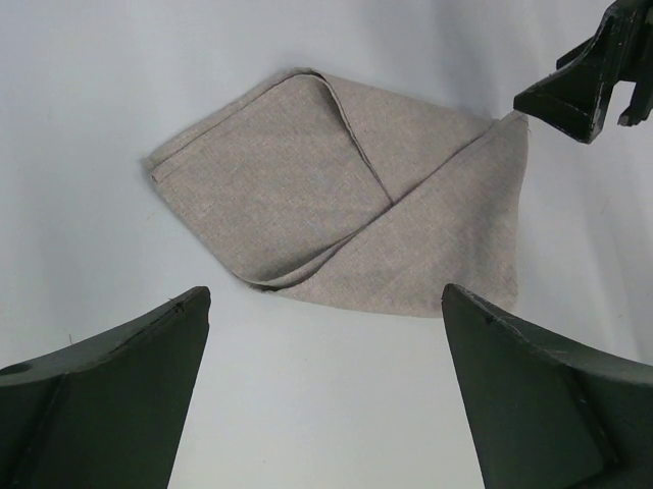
depth at the napkin at <347, 204> (mm):
386
the napkin at <347, 204> distance from the surface at <634, 289> (mm):
426
the surface at <68, 139> z distance from camera (mm):
310
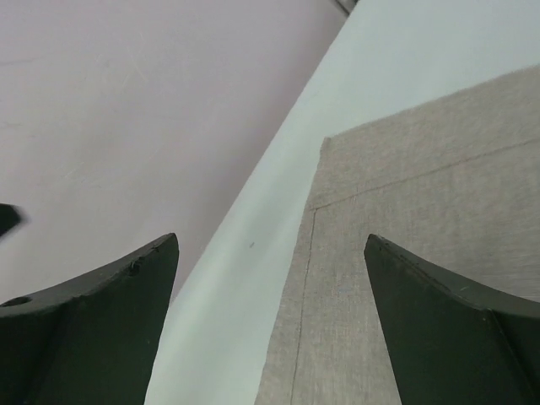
depth at the napkin at <447, 215> (mm):
209
the surface at <489, 238> distance from the napkin at <447, 215> (mm):
30
the surface at <252, 229> z distance from camera (mm):
401
